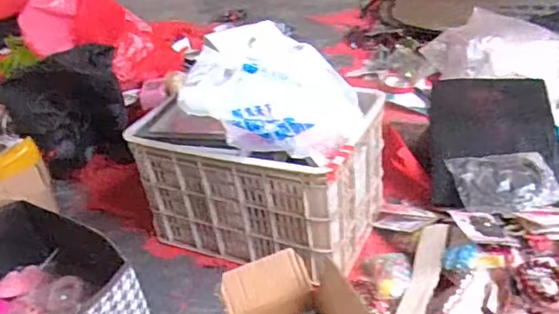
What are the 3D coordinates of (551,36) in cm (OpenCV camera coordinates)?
(76.0, -33.8, 149.9)

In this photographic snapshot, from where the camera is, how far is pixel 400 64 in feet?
5.35

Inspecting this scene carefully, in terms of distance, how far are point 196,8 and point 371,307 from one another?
161.0cm

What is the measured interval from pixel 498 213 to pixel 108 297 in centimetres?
81.2

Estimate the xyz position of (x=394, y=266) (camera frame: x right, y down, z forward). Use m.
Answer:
(0.235, 0.224, 1.097)

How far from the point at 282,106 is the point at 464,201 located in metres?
0.47

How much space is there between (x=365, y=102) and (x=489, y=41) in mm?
502

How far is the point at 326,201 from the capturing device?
1.03 m

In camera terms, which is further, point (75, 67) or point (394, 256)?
point (75, 67)

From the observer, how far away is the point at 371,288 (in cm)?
109.7

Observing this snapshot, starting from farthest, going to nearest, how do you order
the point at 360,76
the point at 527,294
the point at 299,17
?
the point at 299,17, the point at 360,76, the point at 527,294

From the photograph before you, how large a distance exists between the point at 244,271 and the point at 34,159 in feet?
2.36

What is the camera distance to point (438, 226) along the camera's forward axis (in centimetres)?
111.9

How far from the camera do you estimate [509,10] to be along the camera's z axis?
175.5 centimetres

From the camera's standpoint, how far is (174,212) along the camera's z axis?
1.26 metres

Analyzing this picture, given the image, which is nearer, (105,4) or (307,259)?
(307,259)

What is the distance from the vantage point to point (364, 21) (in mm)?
1929

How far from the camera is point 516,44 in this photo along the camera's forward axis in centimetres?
145.5

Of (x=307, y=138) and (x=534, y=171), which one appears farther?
(x=534, y=171)

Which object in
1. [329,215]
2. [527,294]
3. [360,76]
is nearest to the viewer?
[527,294]

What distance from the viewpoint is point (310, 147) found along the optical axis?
3.498ft

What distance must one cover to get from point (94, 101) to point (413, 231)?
90.4 centimetres

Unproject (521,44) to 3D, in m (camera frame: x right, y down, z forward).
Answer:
(0.656, -0.306, 1.453)
